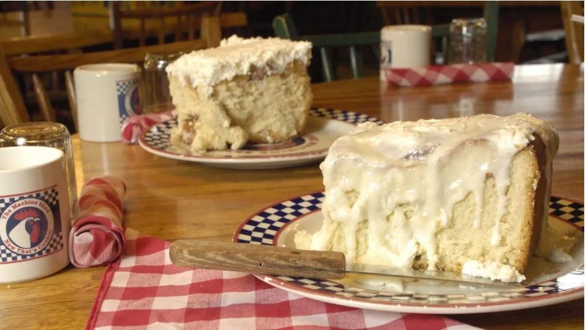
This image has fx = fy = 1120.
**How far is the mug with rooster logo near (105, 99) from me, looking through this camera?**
approximately 127.7 centimeters

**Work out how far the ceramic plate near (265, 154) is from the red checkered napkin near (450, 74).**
approximately 48.6 centimeters

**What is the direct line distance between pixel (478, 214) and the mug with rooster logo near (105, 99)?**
approximately 55.6 centimeters

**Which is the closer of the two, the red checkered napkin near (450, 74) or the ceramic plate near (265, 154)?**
the ceramic plate

